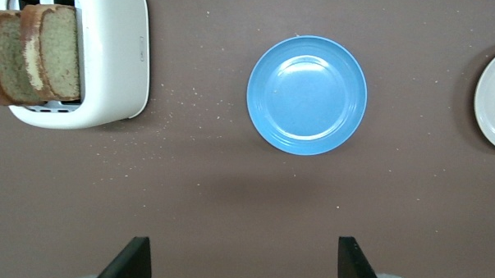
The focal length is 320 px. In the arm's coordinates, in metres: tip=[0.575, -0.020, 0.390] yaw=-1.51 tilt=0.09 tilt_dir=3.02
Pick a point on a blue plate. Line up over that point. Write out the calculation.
Blue plate: pixel (307, 95)
Going straight down, the gripper lands at: (262, 121)
Error right in the picture ≈ 0.078 m
Error up in the picture ≈ 0.040 m
Picture right, in the arm's axes = (cos(yaw), sin(yaw)) = (cos(-1.51), sin(-1.51)) = (0.061, -0.998)
Picture up, in the arm's axes = (-sin(yaw), cos(yaw)) = (0.998, 0.061)
Move = error right × picture right + error up × picture up = 0.078 × (0.061, -0.998) + 0.040 × (0.998, 0.061) = (0.045, -0.075) m
New position = tip + move = (0.575, -0.020) + (0.045, -0.075) = (0.620, -0.095) m
Distance to move = √(0.045² + (-0.075)²) = 0.087 m
Already lined up (within 0.02 m)? 0.087 ≥ 0.02, so no
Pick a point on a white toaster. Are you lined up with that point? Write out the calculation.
White toaster: pixel (91, 37)
Going straight down, the gripper lands at: (262, 121)
Error right in the picture ≈ -0.199 m
Error up in the picture ≈ 0.130 m
Picture right, in the arm's axes = (cos(yaw), sin(yaw)) = (cos(-1.51), sin(-1.51)) = (0.061, -0.998)
Picture up, in the arm's axes = (-sin(yaw), cos(yaw)) = (0.998, 0.061)
Move = error right × picture right + error up × picture up = -0.199 × (0.061, -0.998) + 0.130 × (0.998, 0.061) = (0.118, 0.207) m
New position = tip + move = (0.575, -0.020) + (0.118, 0.207) = (0.693, 0.187) m
Distance to move = √(0.118² + 0.207²) = 0.238 m
Lined up (within 0.02 m)? 0.238 ≥ 0.02, so no
